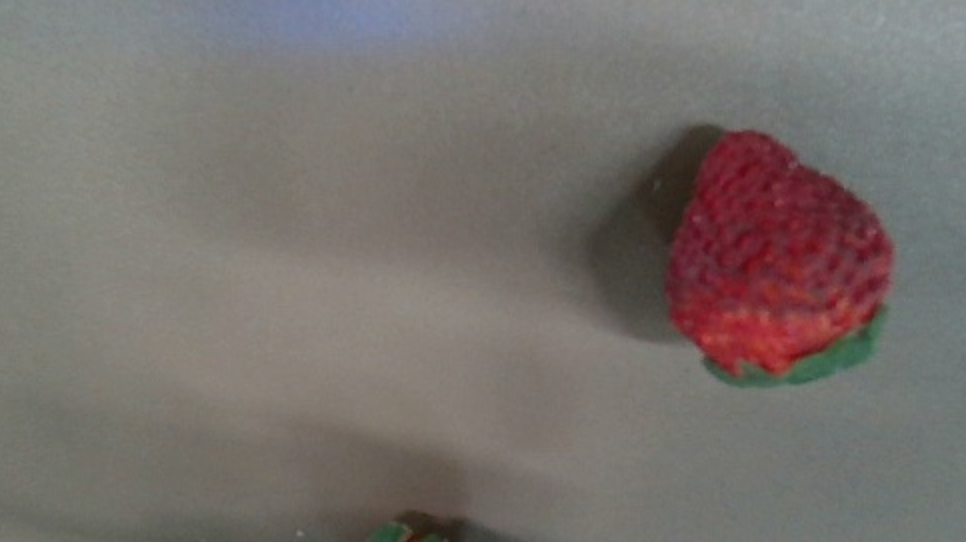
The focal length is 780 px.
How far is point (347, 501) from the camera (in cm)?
15.9
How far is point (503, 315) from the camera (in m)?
0.140
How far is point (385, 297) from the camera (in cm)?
13.9
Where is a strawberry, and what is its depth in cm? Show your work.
Pixel: (777, 285)
Endpoints: (740, 385), (817, 173)
Apparent size = √((817 - 740)² + (385 - 173)²) = 226 px
True size ≈ 3.4 cm
Depth = focal length · true size / apparent size = 780 · 3.4 / 226 = 11.7 cm
